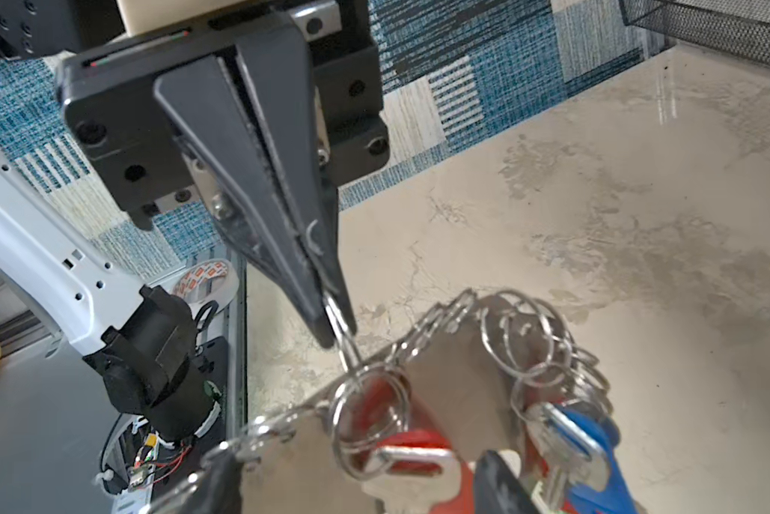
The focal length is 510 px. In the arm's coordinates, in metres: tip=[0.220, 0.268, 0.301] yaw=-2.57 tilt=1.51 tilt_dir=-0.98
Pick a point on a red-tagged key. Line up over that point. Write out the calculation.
Red-tagged key: pixel (414, 482)
Spot straight below the gripper: below the image
Error right in the image ≈ 0.006 m
Error up in the image ≈ 0.011 m
Image right, in the arm's axes = (cos(yaw), sin(yaw)) = (cos(-2.57), sin(-2.57)) = (-0.841, -0.541)
Image up, in the arm's axes = (-sin(yaw), cos(yaw)) = (0.541, -0.841)
Move = error right · image right + error up · image up = 0.006 · (-0.841, -0.541) + 0.011 · (0.541, -0.841) = (0.001, -0.012) m
Goal = tip + move = (0.220, 0.268) + (0.001, -0.012) = (0.221, 0.256) m
Distance to move = √(0.001² + (-0.012)²) = 0.012 m
Lined up before moving (within 0.02 m)? 0.012 < 0.02, so yes
